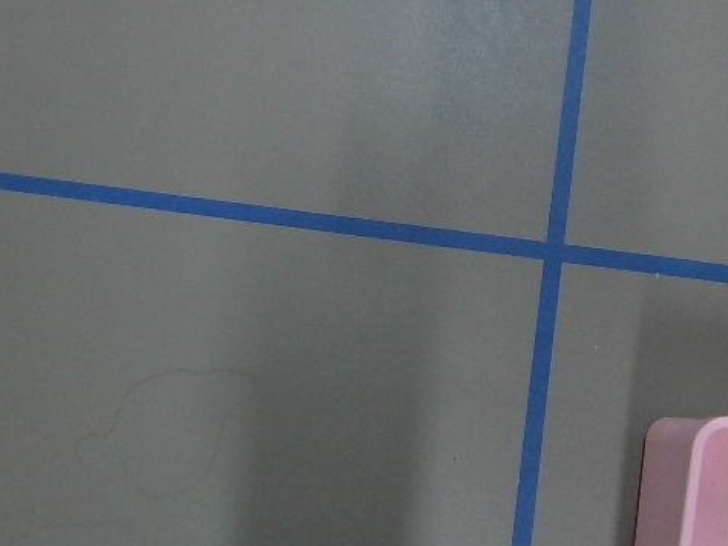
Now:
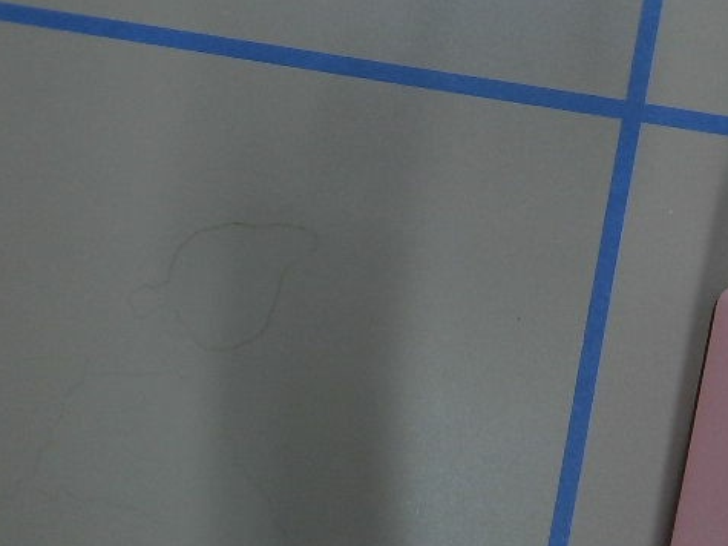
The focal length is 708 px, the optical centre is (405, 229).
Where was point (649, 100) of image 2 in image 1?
[568, 241]
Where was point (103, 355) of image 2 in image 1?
[48, 505]
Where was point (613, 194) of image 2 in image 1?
[540, 330]
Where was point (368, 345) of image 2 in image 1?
[308, 489]
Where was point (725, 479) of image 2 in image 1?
out of view
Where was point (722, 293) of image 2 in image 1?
[650, 427]
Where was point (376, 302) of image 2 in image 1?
[315, 445]
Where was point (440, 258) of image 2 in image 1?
[377, 398]
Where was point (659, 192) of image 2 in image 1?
[584, 328]
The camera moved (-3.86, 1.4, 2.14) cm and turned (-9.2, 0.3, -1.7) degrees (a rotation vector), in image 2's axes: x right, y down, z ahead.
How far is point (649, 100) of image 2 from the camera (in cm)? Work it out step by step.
Same point in image 1: (568, 241)
Lens distortion: small
Corrected for the turn = (568, 241) rotated by (9.2, -0.3, 1.7) degrees = (567, 132)
Disparity in x = 567 − 649 = -82 px
Pixels from centre = 567 − 405 = 162 px
Depth = (focal length × move right − pixels from centre × move ahead) / disparity = (708 × (-3.86) − 162 × 2.14) / (-82) = (-2732.88 − 346.68) / (-82) = -3079.56 / (-82) = 37.6 cm
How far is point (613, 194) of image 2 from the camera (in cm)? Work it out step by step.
Same point in image 1: (540, 330)
Lens distortion: small
Corrected for the turn = (540, 330) rotated by (9.2, -0.3, 1.7) degrees = (533, 219)
Disparity in x = 533 − 613 = -80 px
Pixels from centre = 533 − 405 = 128 px
Depth = (focal length × move right − pixels from centre × move ahead) / disparity = (708 × (-3.86) − 128 × 2.14) / (-80) = (-2732.88 − 273.92) / (-80) = -3006.8 / (-80) = 37.6 cm
